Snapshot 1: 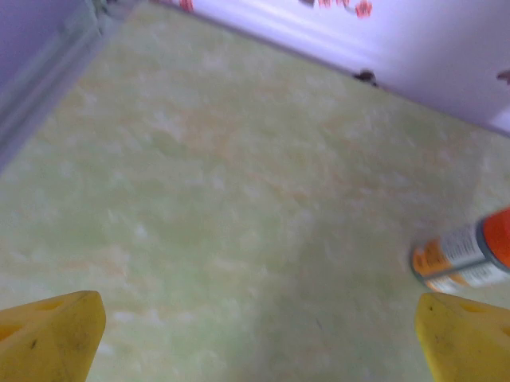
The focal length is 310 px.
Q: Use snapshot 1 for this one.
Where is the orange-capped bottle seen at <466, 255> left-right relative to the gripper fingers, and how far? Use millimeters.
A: 179 millimetres right
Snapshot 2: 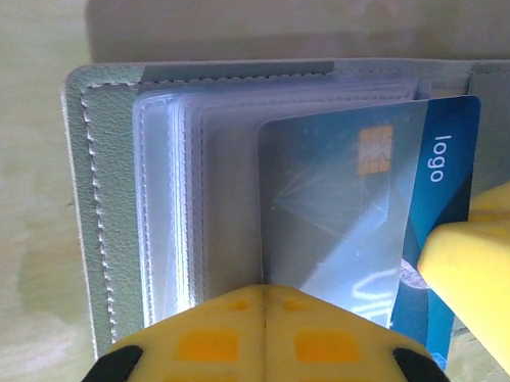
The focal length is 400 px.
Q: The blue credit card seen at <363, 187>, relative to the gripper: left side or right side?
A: right
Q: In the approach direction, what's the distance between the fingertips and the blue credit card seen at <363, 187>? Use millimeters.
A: about 10 millimetres
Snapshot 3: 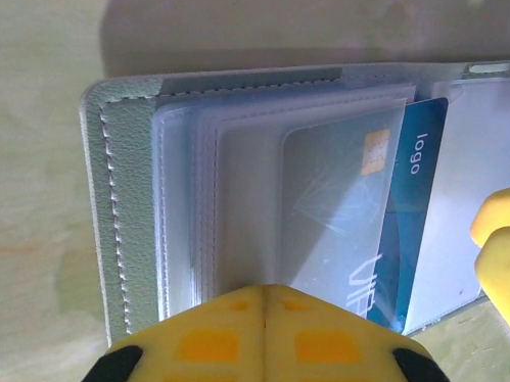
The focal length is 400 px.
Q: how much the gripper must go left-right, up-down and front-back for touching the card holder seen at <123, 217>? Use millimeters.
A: 28 millimetres left, 23 millimetres up and 6 millimetres back
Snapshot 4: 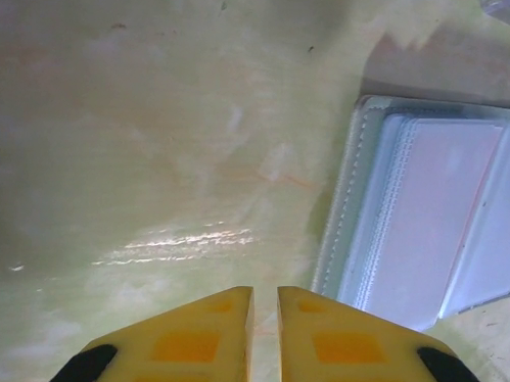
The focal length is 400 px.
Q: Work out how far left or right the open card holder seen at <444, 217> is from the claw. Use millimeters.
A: 69 millimetres right
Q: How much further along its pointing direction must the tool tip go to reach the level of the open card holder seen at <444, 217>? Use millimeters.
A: about 56 millimetres
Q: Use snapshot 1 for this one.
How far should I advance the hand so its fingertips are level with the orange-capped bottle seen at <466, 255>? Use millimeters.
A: about 141 millimetres
